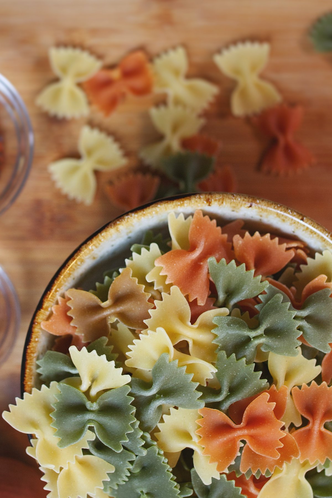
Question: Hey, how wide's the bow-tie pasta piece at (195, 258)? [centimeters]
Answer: 3.3 centimeters

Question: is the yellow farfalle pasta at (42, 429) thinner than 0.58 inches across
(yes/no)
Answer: No

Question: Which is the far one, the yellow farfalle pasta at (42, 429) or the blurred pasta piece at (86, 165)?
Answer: The blurred pasta piece

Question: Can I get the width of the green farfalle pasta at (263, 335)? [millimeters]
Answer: 27 millimeters

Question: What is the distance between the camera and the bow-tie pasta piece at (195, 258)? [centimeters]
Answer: 30.3 centimeters

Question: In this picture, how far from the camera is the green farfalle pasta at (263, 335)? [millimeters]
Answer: 292 millimeters

